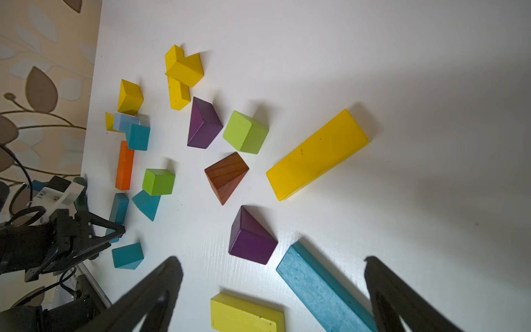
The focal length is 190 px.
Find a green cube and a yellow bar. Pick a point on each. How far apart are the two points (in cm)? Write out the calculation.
Green cube: at (244, 134), depth ≈ 17.8 cm
Yellow bar: at (340, 139), depth ≈ 14.7 cm
Difference across the image ≈ 8.0 cm
Depth difference = 17.8 - 14.7 = 3.1 cm
Distance = √(difference across the image² + depth difference²) = √(8.0² + 3.1²) = 8.6 cm
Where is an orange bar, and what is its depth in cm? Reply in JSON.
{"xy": [126, 161], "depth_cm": 35.3}
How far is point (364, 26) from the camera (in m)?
0.157
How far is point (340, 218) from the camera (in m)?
0.158
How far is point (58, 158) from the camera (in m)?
0.564
